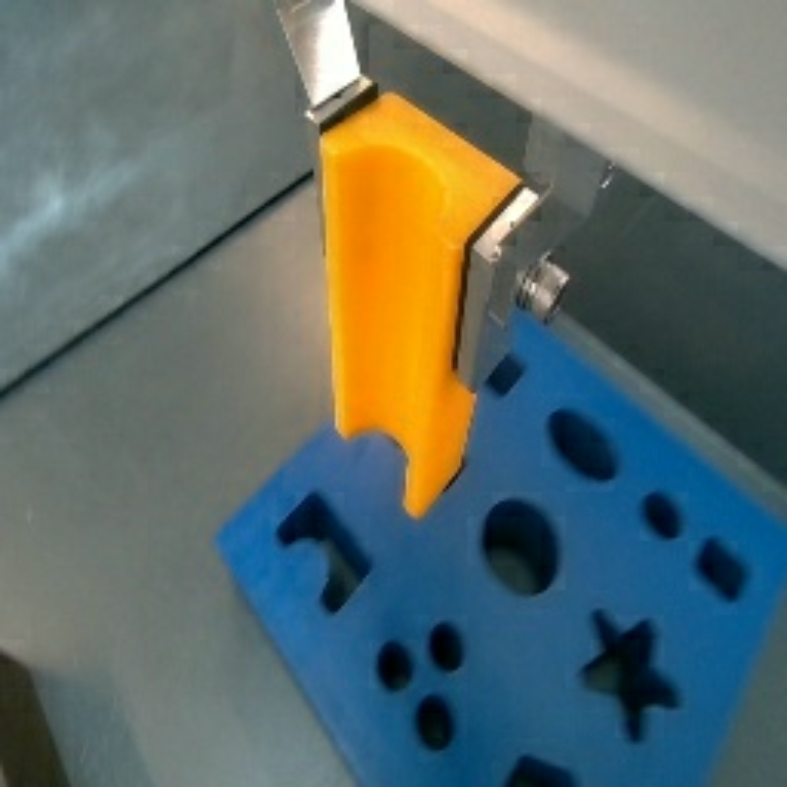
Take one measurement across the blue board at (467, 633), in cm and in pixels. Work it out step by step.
Actual span ≈ 24.1 cm
Opposite edges: (323, 722), (722, 478)
Span in the image = √((722 − 323)² + (722 − 478)²) = 468 px
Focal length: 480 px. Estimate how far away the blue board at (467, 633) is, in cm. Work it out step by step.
Depth = focal length × actual span ÷ span in the image = 480 × 24.1 ÷ 468 = 24.7 cm
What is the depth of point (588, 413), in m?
0.296
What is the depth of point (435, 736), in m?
0.240
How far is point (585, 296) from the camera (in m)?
0.379
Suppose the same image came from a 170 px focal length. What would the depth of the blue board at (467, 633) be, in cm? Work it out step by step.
Depth = focal length × actual span ÷ span in the image = 170 × 24.1 ÷ 468 = 8.8 cm
